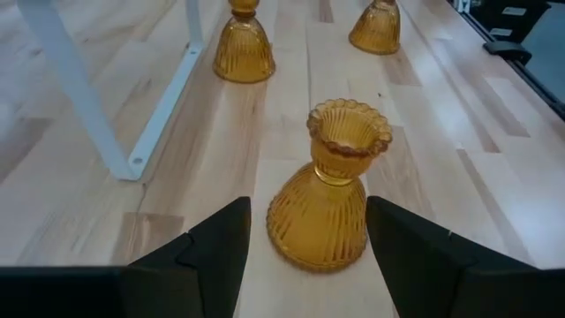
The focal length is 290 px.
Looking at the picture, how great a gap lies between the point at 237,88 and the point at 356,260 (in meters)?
0.208

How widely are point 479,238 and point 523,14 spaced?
0.643 metres

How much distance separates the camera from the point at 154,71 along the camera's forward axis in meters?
0.312

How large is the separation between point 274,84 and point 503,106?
0.262m

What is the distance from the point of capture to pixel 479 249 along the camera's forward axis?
65 mm

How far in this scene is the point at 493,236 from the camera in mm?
207

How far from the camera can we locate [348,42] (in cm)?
39.7

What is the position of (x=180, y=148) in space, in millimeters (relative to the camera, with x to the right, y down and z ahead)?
(-87, -11, 240)

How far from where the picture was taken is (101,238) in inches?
7.15

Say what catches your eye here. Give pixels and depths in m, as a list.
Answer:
- ribbed holder (328, 191): 0.156 m

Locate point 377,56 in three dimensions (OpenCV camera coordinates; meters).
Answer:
(0.122, -0.138, 0.376)

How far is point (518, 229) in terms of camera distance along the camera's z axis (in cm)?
21.3

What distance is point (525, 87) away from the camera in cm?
35.4

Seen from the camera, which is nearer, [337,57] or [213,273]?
[213,273]

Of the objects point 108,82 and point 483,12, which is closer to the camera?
point 108,82

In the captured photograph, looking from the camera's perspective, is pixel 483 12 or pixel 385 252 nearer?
pixel 385 252

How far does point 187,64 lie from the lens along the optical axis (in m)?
0.324

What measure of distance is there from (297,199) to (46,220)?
0.547ft
